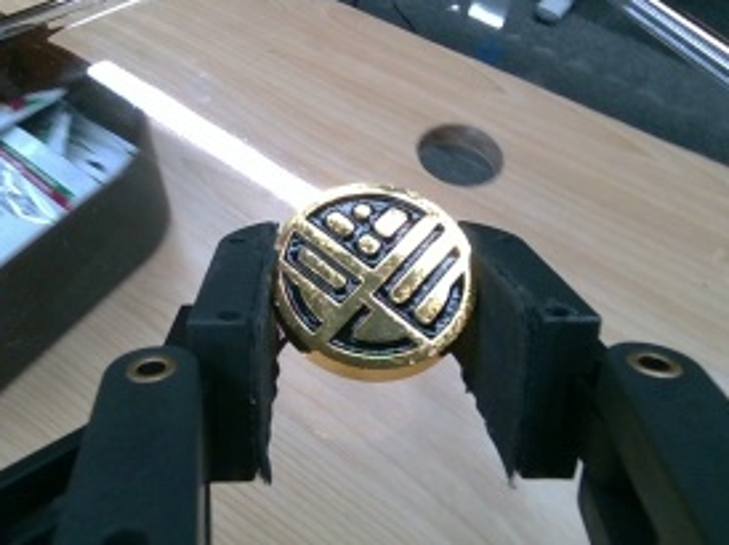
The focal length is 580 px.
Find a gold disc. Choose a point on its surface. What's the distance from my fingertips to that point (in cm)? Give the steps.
Where the fingertips would meet: at (361, 259), depth ≈ 11.2 cm
Gold disc: at (373, 283), depth ≈ 8.6 cm
Forward = object depth - fingertip depth = 8.6 - 11.2 = -2.6 cm
Right of the fingertips ≈ 0.0 cm
Down from the fingertips ≈ 0.2 cm
Distance = √(forward² + right² + down²) = √((-2.6)² + 0.0² + 0.2²) = 2.6 cm
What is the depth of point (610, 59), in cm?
142.4
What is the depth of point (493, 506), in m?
0.224
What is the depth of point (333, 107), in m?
0.357
